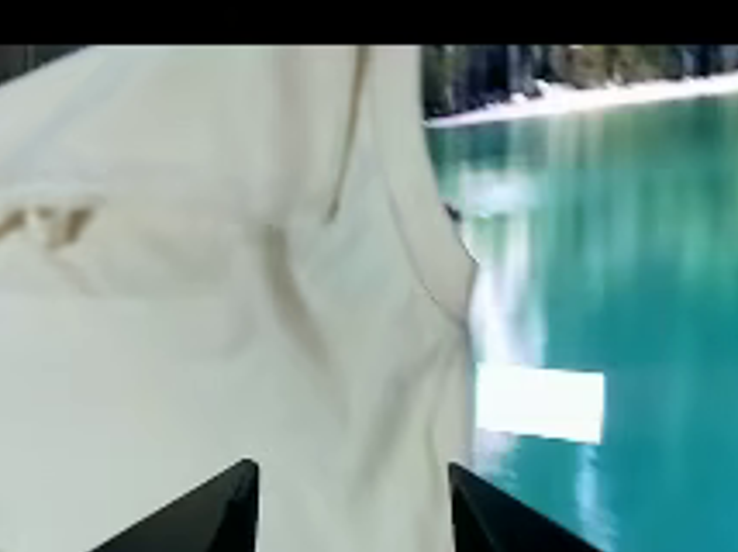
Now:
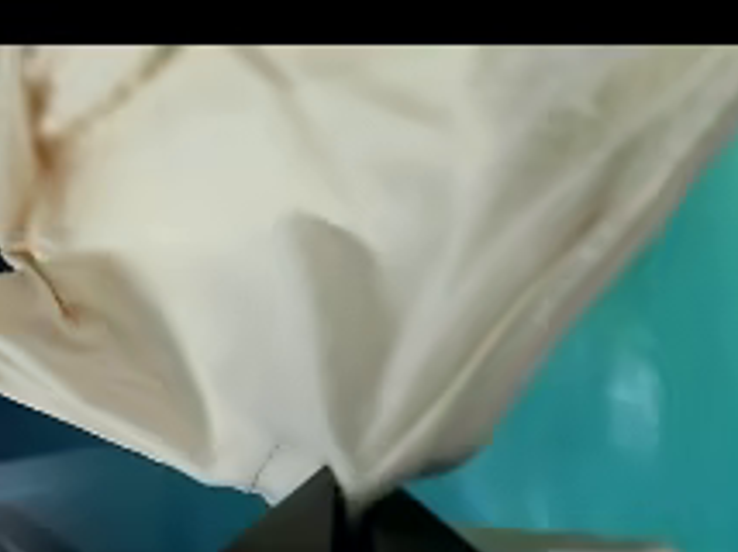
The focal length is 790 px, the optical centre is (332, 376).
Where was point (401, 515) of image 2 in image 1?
on the gripper
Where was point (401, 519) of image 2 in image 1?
on the gripper
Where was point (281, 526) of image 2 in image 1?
on the gripper
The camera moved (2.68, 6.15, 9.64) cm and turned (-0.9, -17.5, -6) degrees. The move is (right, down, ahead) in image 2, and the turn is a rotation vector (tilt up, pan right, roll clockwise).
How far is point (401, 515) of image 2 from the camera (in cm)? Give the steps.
In image 1: it moves with the camera, so can't triangulate
Estimated depth ≈ 13.2 cm
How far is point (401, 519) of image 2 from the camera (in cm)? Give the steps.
In image 1: it moves with the camera, so can't triangulate
Estimated depth ≈ 13.1 cm
